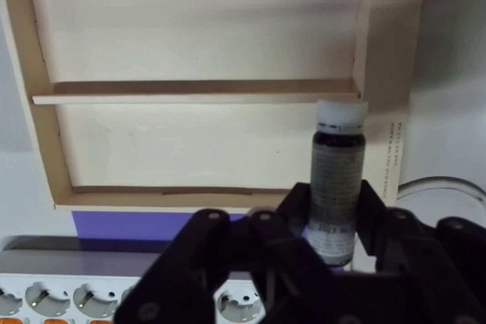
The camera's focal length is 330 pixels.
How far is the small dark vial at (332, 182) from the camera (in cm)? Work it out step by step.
Real size ~ 2.4 cm
Opposite edges: (310, 181), (360, 184)
Size in the image = sqrt((360 - 310)**2 + (184 - 181)**2) = 50 px
Distance = focal length * real size / size in the image = 330 * 2.4 / 50 = 15.8 cm
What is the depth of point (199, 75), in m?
0.261
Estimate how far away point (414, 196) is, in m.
0.298
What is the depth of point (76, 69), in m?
0.259
